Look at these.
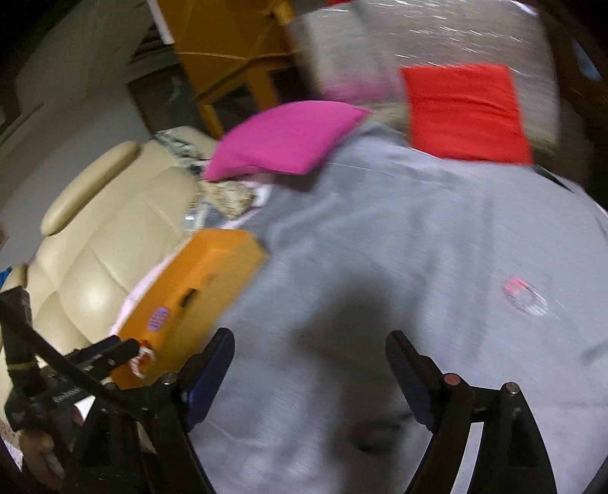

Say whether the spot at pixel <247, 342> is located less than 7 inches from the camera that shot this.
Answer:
No
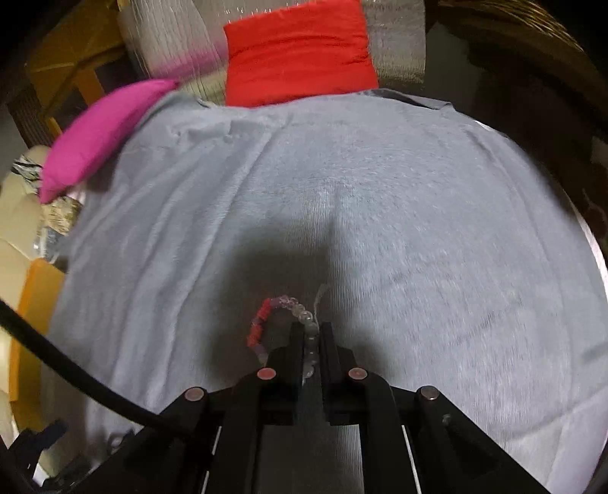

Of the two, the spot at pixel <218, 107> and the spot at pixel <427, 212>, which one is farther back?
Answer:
spot at pixel <218, 107>
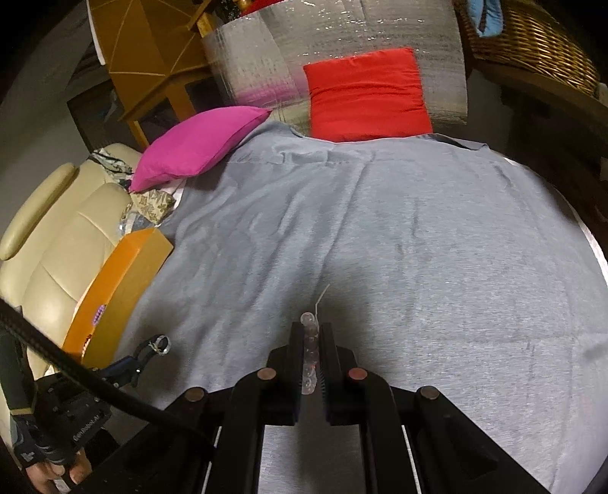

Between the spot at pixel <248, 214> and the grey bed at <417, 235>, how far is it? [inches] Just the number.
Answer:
12.0
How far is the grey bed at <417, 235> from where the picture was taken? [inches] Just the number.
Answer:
11.1
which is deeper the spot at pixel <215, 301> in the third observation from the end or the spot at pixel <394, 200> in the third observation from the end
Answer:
spot at pixel <394, 200> in the third observation from the end
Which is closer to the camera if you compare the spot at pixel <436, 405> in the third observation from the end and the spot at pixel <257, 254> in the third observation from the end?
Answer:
spot at pixel <436, 405> in the third observation from the end
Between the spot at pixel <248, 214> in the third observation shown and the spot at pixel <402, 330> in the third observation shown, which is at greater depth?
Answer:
spot at pixel <248, 214> in the third observation shown
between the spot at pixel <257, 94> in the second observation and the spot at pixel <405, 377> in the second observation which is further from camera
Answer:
spot at pixel <257, 94> in the second observation
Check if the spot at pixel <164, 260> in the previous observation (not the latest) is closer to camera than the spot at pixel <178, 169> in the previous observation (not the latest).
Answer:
Yes
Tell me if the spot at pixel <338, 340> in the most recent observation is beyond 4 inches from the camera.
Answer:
Yes
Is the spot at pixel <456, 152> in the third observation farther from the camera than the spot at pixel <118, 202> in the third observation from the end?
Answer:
No
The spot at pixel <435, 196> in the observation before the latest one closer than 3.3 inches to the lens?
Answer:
No
